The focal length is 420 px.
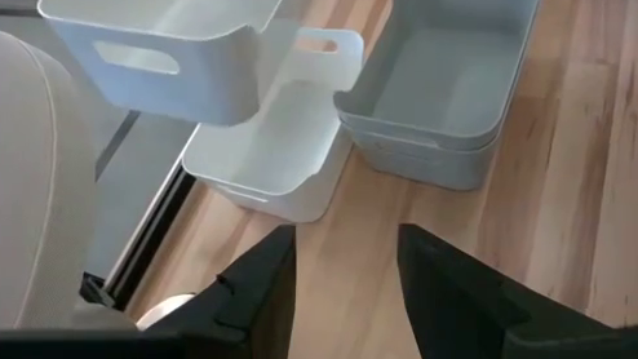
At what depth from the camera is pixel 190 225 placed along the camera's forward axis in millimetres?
468

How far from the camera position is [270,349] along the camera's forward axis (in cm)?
7.1

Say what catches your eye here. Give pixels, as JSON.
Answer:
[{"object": "carried basket", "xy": [176, 20]}]

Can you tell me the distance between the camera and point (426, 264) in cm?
8.6

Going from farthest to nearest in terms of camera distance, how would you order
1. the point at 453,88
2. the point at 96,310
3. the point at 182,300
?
1. the point at 453,88
2. the point at 182,300
3. the point at 96,310

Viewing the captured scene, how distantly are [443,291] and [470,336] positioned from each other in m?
0.011

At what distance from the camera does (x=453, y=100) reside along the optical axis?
1.427 feet

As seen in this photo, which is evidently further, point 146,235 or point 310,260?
point 146,235

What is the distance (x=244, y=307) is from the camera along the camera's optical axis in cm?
6.4

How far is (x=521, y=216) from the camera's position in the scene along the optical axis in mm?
365

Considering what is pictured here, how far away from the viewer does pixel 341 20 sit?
55.8 centimetres

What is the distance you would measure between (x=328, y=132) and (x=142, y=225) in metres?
0.236

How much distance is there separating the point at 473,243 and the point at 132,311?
0.347 meters

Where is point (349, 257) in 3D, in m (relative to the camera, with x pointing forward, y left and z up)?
(0.395, -0.028, -0.073)

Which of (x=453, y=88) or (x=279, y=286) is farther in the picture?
(x=453, y=88)

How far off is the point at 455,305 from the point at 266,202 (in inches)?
13.34

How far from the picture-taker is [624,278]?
1.048ft

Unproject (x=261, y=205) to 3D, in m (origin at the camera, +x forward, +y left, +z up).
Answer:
(0.427, 0.059, -0.027)
